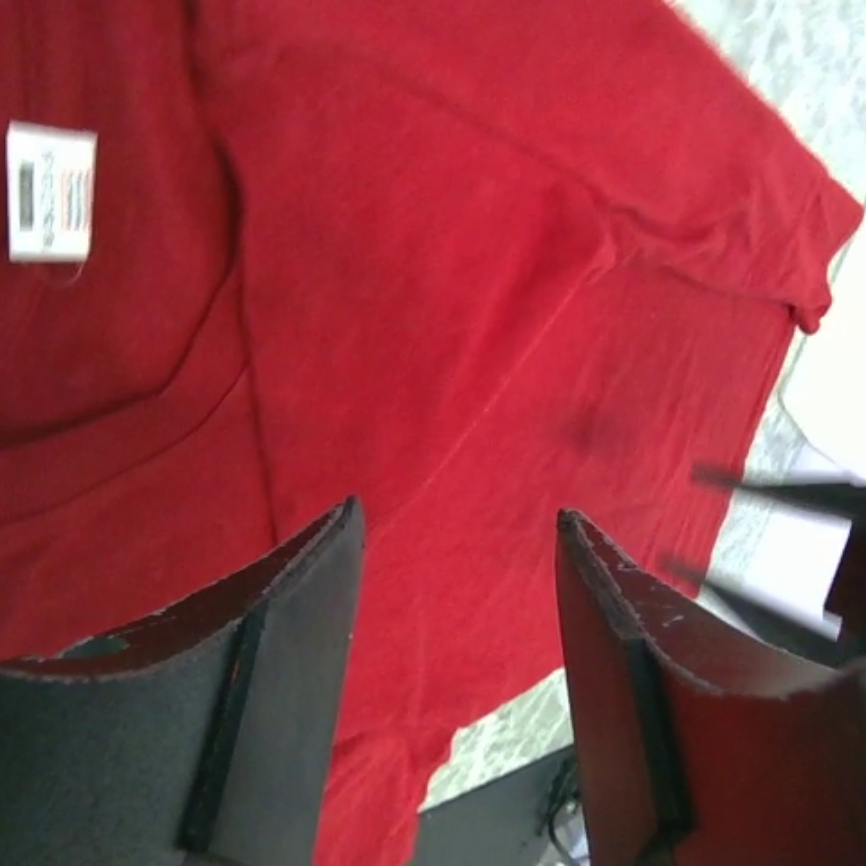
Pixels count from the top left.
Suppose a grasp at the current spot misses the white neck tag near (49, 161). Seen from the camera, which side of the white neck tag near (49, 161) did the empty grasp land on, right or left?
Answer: right
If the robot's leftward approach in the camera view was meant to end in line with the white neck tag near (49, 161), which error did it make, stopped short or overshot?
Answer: stopped short
